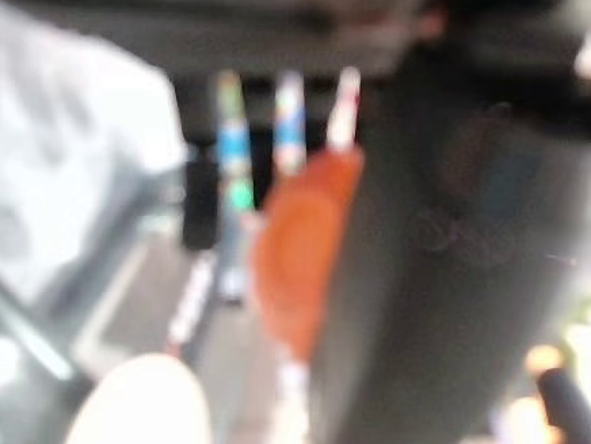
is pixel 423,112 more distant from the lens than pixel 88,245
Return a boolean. False
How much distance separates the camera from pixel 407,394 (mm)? 74 millimetres
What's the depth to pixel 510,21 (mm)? 51 millimetres
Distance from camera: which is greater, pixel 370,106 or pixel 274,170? Pixel 274,170
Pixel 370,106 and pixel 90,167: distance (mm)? 396 millimetres
